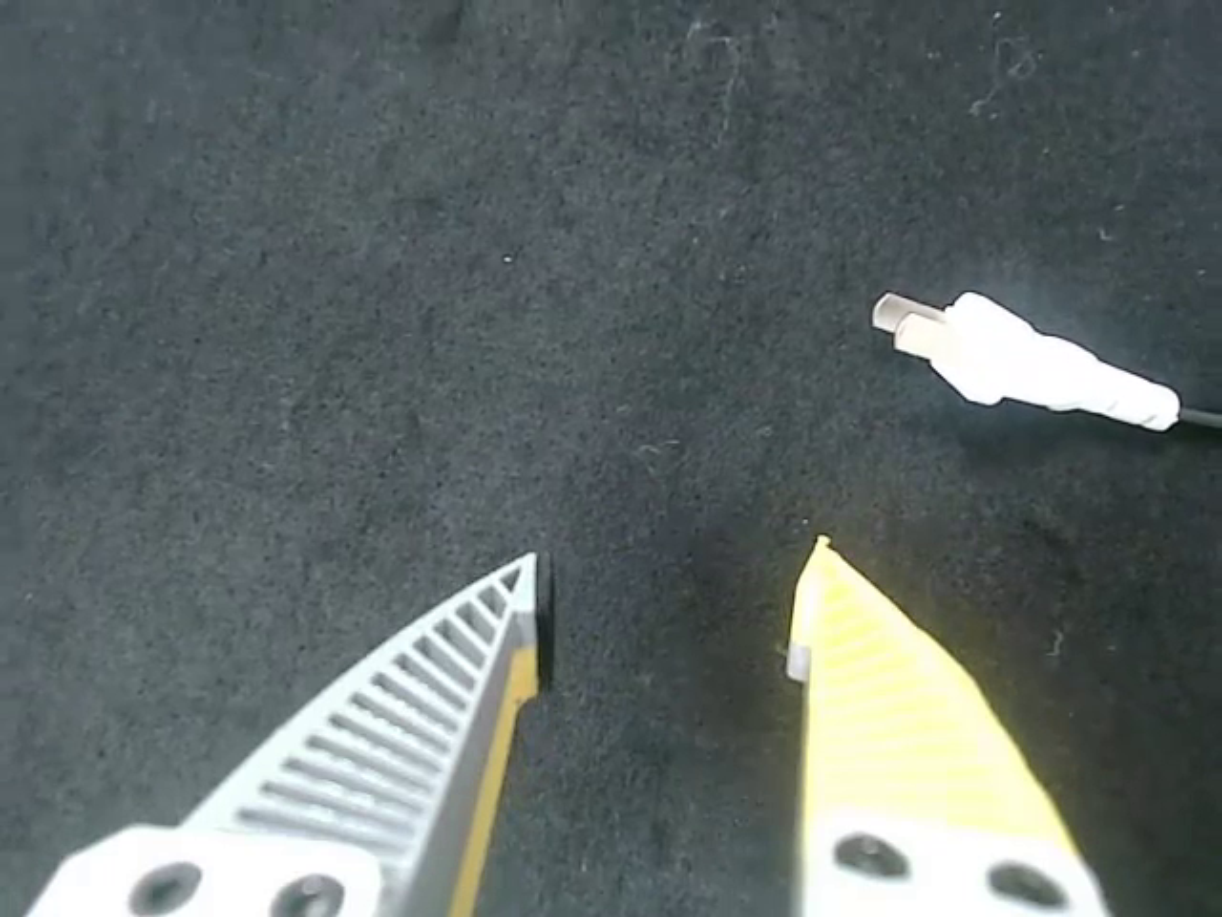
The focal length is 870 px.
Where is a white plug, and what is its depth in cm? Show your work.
Position in the image: (978, 344)
Endpoints: (878, 300), (1128, 423)
Apparent size = √((1128 − 878)² + (423 − 300)²) = 279 px
Actual size ≈ 4.9 cm
Distance = focal length × actual size ÷ apparent size = 870 × 4.9 ÷ 279 = 15.3 cm
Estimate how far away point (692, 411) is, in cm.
16.1
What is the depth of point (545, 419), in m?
0.163
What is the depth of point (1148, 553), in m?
0.155
